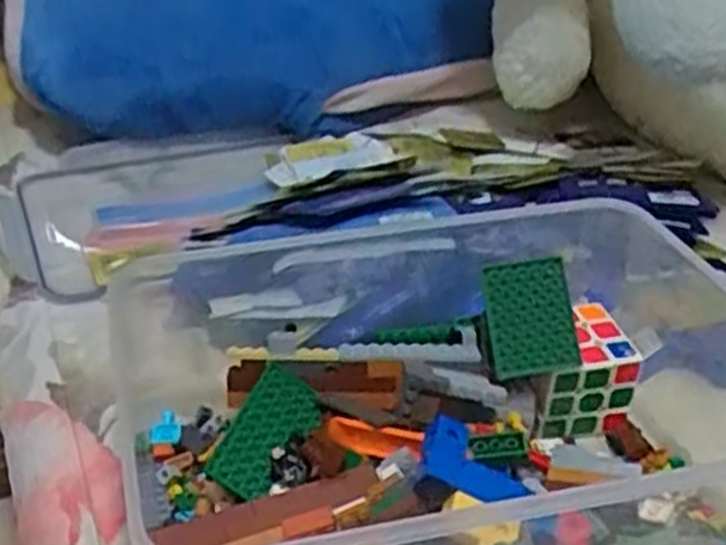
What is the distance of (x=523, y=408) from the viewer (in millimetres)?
516

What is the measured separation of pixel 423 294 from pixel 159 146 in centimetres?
39.2

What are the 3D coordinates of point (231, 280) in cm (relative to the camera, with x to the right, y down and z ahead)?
(-9.4, 0.6, 63.7)

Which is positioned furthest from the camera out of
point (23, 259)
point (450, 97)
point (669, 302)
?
point (450, 97)

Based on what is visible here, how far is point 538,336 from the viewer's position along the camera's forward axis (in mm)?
511

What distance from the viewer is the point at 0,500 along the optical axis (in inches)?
42.74

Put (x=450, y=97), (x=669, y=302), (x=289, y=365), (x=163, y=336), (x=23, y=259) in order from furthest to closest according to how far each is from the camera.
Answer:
1. (x=450, y=97)
2. (x=23, y=259)
3. (x=163, y=336)
4. (x=669, y=302)
5. (x=289, y=365)

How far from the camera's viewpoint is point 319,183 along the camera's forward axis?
30.49 inches

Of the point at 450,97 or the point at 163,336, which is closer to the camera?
the point at 163,336

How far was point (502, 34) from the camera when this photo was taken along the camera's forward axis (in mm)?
878

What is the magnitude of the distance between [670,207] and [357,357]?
0.301 meters

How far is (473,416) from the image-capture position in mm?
513

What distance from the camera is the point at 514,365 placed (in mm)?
507

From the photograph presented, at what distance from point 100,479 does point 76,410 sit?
7.3 cm

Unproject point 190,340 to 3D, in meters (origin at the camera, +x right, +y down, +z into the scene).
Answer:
(-0.122, 0.048, 0.629)

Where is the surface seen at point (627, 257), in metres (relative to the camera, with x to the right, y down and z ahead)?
(0.162, -0.009, 0.560)

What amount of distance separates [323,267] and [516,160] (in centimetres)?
32.8

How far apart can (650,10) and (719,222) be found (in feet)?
0.610

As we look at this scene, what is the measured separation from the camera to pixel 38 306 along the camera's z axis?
26.71 inches

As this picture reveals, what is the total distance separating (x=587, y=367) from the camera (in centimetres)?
51.4

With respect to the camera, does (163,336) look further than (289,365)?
Yes

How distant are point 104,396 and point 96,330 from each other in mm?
79

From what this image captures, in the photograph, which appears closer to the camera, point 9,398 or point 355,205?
point 9,398
